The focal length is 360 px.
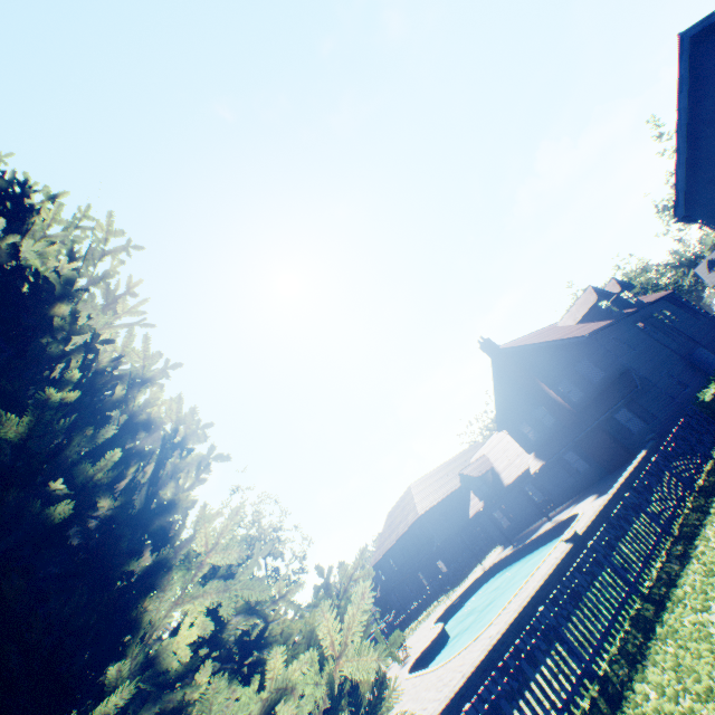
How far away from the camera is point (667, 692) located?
509 cm

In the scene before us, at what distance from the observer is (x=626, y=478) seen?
48.5 feet

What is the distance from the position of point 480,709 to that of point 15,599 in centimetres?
698

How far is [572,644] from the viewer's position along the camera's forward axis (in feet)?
22.4

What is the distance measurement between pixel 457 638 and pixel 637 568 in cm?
2154

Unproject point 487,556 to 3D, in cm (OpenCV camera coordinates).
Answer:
(1201, 1841, 3300)

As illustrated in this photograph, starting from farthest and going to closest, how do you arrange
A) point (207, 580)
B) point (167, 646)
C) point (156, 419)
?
point (207, 580) > point (156, 419) > point (167, 646)

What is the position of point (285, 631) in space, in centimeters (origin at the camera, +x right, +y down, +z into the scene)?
(-56, 212, 276)

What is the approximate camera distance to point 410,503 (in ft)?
152

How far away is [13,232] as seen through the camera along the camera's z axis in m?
5.02

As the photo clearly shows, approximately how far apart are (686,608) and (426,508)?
126ft

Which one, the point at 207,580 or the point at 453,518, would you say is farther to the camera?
the point at 453,518

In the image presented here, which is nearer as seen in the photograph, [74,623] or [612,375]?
[74,623]

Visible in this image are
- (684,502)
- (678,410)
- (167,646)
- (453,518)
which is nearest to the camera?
(167,646)

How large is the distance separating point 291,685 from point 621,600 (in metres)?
9.20

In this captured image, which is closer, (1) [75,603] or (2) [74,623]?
(1) [75,603]

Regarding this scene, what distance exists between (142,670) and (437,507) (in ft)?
148

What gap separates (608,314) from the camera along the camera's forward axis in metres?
27.6

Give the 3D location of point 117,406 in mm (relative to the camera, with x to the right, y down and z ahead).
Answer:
(-2594, 526, 3869)

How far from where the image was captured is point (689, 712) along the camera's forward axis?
15.1 feet

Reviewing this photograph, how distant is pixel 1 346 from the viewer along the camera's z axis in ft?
13.0

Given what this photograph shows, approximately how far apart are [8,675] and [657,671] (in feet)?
27.1

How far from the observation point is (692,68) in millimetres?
14414
